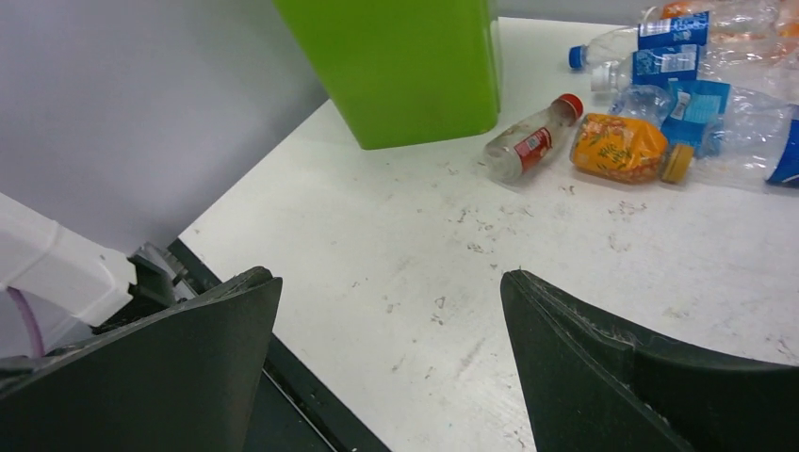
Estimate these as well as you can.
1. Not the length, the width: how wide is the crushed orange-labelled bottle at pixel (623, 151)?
70 mm.
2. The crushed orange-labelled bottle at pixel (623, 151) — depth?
444 mm.
